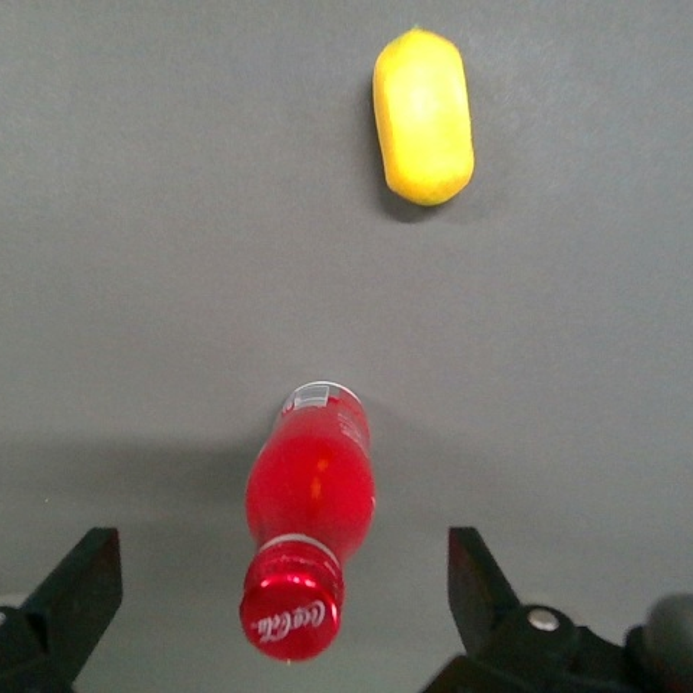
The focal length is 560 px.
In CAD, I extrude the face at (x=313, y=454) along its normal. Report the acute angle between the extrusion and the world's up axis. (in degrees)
77

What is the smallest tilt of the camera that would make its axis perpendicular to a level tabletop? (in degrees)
8

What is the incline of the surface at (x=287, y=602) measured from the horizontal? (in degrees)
15

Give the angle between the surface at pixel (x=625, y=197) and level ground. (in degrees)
0

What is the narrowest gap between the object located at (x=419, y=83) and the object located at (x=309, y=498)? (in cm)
10.5

